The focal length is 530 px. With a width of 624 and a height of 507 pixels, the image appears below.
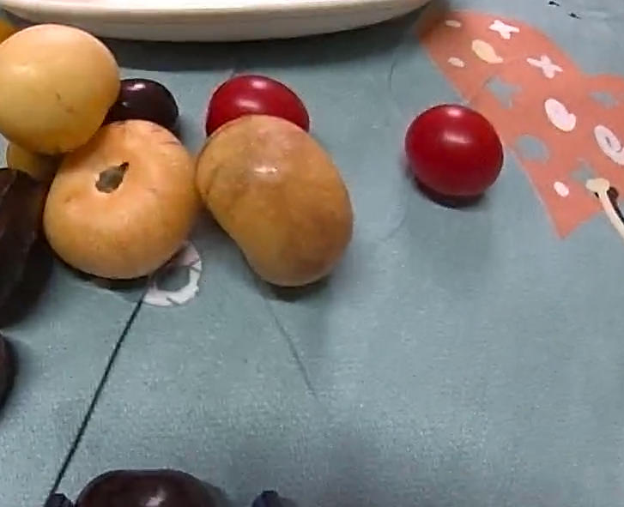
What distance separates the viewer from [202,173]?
128mm

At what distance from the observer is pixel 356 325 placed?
5.81 inches

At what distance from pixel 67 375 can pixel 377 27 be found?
0.19 metres

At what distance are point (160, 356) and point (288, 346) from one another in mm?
35

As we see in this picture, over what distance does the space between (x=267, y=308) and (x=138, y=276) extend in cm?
3.6

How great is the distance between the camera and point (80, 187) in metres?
0.13

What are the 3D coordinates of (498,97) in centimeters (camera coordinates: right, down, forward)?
(8.2, -6.9, 21.1)

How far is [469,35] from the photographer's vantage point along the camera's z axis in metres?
0.24

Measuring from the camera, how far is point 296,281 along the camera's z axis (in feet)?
0.45

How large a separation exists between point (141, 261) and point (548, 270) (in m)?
0.13

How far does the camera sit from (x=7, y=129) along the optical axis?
0.12m

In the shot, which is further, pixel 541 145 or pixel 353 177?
pixel 541 145

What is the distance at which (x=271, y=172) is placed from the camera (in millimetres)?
122

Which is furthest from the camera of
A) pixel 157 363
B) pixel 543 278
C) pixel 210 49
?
pixel 210 49

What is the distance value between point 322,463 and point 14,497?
79 millimetres

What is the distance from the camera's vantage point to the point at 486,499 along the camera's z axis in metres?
0.13

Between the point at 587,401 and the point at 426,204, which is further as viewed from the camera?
the point at 426,204

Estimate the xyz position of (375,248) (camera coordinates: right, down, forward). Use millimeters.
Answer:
(20, -2, 163)

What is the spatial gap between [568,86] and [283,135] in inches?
6.99

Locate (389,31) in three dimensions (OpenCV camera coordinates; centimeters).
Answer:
(4.0, -10.1, 22.4)

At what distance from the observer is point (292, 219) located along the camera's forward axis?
12.3 centimetres

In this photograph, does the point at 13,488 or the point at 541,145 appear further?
the point at 541,145

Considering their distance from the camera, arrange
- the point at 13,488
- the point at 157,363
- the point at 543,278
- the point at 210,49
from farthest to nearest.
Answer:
the point at 210,49
the point at 543,278
the point at 157,363
the point at 13,488
